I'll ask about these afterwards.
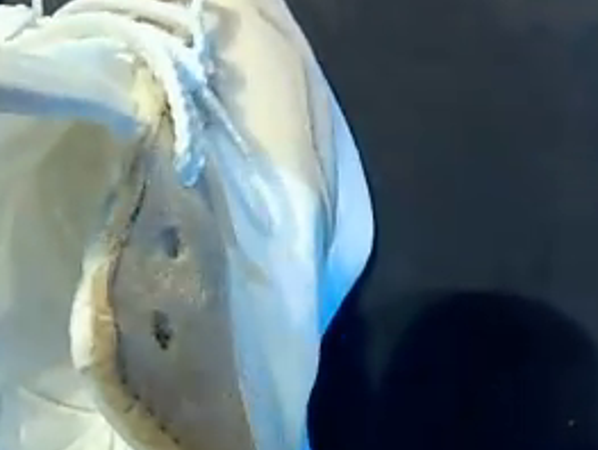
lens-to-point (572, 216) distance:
14.5 cm
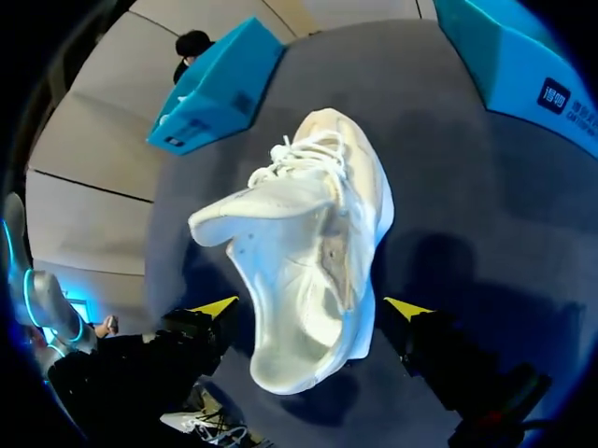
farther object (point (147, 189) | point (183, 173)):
point (147, 189)
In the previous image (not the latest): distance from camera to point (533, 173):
15.3 cm
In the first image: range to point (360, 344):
14.9 cm
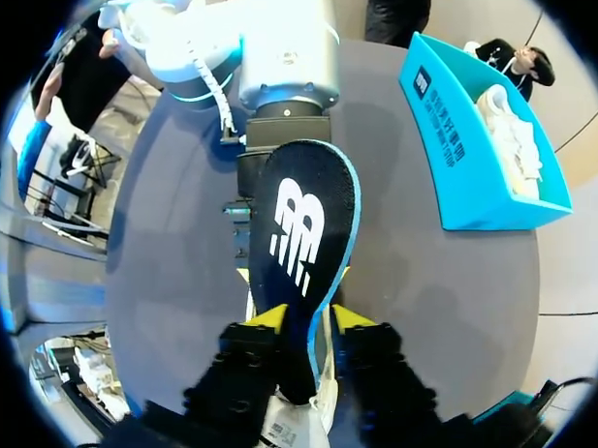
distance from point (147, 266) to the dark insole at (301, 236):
32.6 cm
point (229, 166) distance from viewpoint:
31.1 cm
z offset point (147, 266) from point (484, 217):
9.7 cm
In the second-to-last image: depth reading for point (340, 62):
26.5 cm
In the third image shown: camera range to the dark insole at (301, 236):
10.0 cm
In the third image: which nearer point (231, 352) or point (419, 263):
point (231, 352)
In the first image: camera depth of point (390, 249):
15.6 cm
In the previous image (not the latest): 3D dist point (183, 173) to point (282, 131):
37.1 cm
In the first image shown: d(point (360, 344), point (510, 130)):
9.3 cm
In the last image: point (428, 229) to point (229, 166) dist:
32.5 cm
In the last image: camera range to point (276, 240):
11.7 cm
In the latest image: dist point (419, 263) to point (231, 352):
26.2 cm
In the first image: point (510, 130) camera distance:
16.0 cm
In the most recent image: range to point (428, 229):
25.6 cm
